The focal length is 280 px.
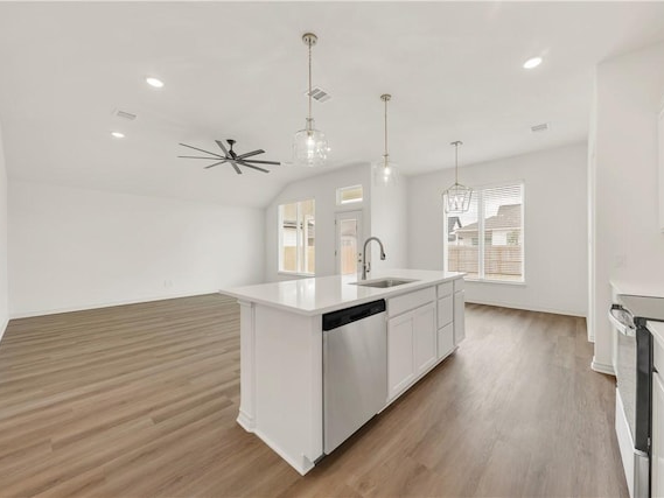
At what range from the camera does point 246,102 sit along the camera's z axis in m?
3.43

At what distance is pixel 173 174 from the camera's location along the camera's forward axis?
19.3 feet

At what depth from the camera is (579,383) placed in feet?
7.89

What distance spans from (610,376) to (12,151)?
26.2ft

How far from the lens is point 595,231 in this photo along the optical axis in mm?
2659

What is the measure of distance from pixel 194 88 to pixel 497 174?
527 centimetres

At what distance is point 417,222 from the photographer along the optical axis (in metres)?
6.60

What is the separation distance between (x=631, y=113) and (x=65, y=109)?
19.8ft

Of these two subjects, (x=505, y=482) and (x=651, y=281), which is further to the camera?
(x=651, y=281)

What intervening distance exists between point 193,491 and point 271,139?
14.2ft

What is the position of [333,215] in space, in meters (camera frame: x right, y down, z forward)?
(0.04, -0.78, 6.52)

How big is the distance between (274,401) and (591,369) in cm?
299

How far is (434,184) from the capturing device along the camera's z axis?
20.9ft

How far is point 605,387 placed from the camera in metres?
2.30

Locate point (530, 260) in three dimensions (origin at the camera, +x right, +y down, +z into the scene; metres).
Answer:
(3.62, 0.21, 5.03)

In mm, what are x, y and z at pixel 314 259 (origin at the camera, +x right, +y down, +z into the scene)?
(-415, 255, 7078)

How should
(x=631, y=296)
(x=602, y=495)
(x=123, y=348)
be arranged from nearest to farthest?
1. (x=602, y=495)
2. (x=631, y=296)
3. (x=123, y=348)

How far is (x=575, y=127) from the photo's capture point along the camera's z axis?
3.94 metres

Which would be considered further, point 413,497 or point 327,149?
point 327,149

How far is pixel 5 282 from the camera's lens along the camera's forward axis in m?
4.66

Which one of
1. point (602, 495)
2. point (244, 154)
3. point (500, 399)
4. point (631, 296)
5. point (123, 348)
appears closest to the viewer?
point (602, 495)

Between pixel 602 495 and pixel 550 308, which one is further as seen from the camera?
pixel 550 308

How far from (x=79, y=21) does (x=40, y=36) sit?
501mm
